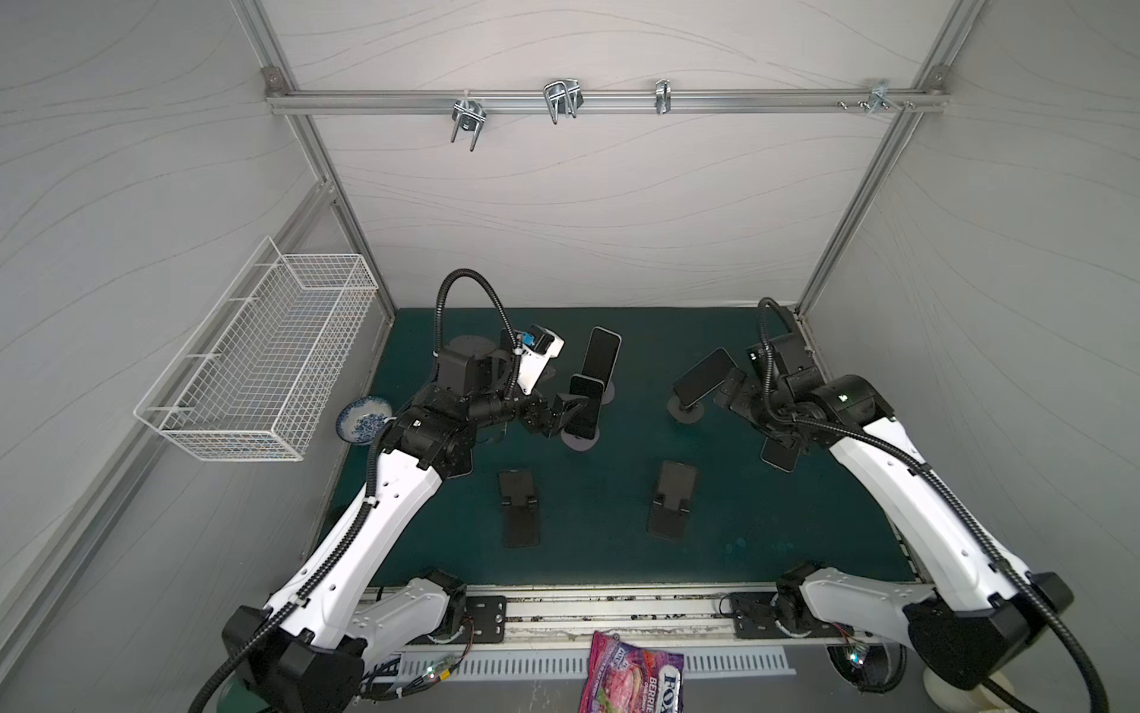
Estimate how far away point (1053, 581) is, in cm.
39.1
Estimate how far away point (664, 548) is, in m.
0.828
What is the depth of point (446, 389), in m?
0.531
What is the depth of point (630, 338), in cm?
95.6
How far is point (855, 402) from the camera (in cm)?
48.7
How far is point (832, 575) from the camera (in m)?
0.637
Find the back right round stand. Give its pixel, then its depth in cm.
(690, 414), 103.1 cm
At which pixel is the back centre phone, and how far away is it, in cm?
(604, 347), 97.2 cm
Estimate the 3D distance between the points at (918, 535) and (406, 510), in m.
0.525
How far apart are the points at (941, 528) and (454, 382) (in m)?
0.528
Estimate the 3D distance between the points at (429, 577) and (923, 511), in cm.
64.0
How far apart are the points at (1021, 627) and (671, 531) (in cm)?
53.3
